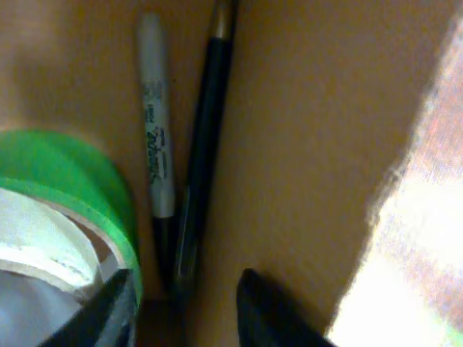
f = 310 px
in the cam frame, jaws up or down toward the glossy black plastic marker located at (208, 112)
In the camera picture, the vertical way to aim at the glossy black plastic marker located at (208, 112) is up.

Tell me how much farther the gripper must advance to line up with the glossy black plastic marker located at (208, 112). A rough figure will do.
Moving straight along its axis, the tool tip reaches the level of the glossy black plastic marker located at (208, 112) after 3 inches.

